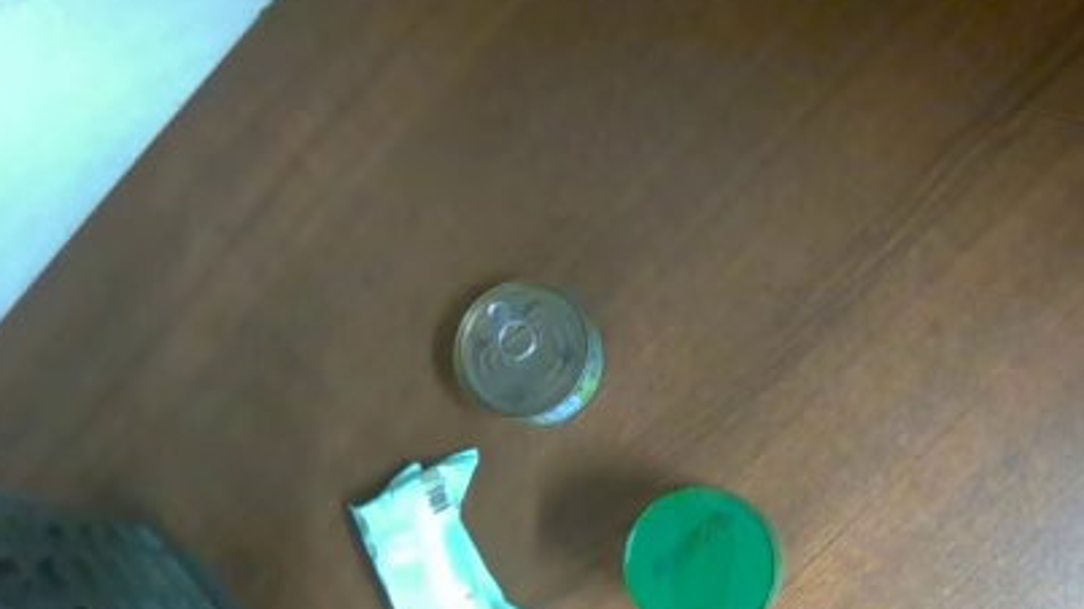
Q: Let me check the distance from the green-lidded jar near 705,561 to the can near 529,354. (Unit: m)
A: 0.153 meters or so.
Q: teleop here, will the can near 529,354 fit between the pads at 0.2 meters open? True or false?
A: true
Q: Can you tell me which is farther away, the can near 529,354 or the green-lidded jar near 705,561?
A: My answer is the can.
